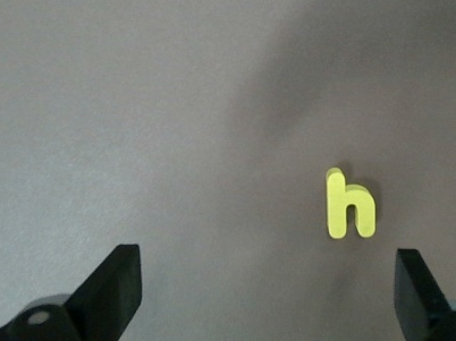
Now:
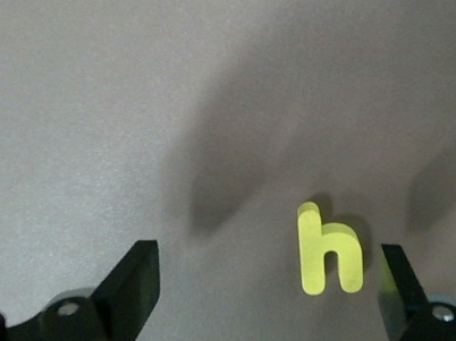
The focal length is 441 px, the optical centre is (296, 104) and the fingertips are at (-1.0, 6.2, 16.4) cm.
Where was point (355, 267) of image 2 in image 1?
[369, 218]
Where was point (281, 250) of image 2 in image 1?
[309, 204]
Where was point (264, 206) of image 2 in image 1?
[290, 171]
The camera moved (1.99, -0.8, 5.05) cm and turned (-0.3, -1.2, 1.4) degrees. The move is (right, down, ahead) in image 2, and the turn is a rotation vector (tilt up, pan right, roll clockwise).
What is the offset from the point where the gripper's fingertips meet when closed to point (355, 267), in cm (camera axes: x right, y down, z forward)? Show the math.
Same point in image 1: (369, 218)
Lens distortion: small
Without the rotation = (369, 218) rotated by (0.3, 1.2, -1.4) degrees = (381, 214)
Shift in y = 214 - 267 = -53 px
Pixels from centre = 214 - 104 = 110 px
Depth = (focal length * move down - pixels from centre * move ahead) / shift = (441 * (-0.8) - 110 * 5.05) / (-53) = (-352.8 - 555.5) / (-53) = -908.3 / (-53) = 17.1 cm
Right of the camera = (x - centre x) * depth / focal length = (355 - 296) * 17.1 / 441 = 2.3 cm
Down from the camera = (y - centre y) * depth / focal length = (267 - 104) * 17.1 / 441 = 6.3 cm
Offset = (right, down, depth) - fingertips = (2.3, 6.3, 17.1) - (-1.0, 6.2, 16.4) = (3.3, 0.1, 0.7) cm
Between the fingers? maybe
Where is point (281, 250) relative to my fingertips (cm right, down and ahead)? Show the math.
Same point in image 1: (309, 204)
Lens distortion: small
Without the rotation = (309, 204) rotated by (0.3, 1.2, -1.4) degrees = (321, 201)
Shift in y = 201 - 250 = -49 px
Pixels from centre = 201 - 104 = 97 px
Depth = (focal length * move down - pixels from centre * move ahead) / shift = (441 * (-0.8) - 97 * 5.05) / (-49) = (-352.8 - 489.85) / (-49) = -842.65 / (-49) = 17.2 cm
Right of the camera = (x - centre x) * depth / focal length = (281 - 296) * 17.2 / 441 = -0.6 cm
Down from the camera = (y - centre y) * depth / focal length = (250 - 104) * 17.2 / 441 = 5.7 cm
Offset = (right, down, depth) - fingertips = (-0.6, 5.7, 17.2) - (-1.0, 6.2, 16.4) = (0.4, -0.5, 0.8) cm
Between the fingers? maybe
